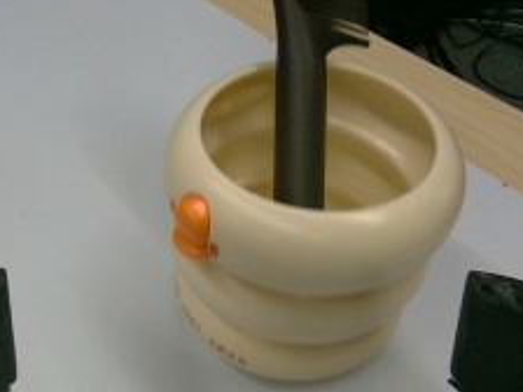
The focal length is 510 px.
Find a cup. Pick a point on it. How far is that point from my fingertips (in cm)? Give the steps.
Where the fingertips would meet: pixel (230, 299), depth ≈ 11.2 cm
Cup: pixel (300, 278), depth ≈ 15.4 cm
Ahead = object depth - fingertip depth = 15.4 - 11.2 = 4.2 cm
Right of the fingertips ≈ 2.4 cm
Down from the fingertips ≈ -0.3 cm
Total distance = √(ahead² + right² + down²) = √(4.2² + 2.4² + (-0.3)²) = 4.8 cm
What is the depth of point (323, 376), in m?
0.208
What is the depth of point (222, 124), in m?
0.207
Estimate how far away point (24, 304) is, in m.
0.248
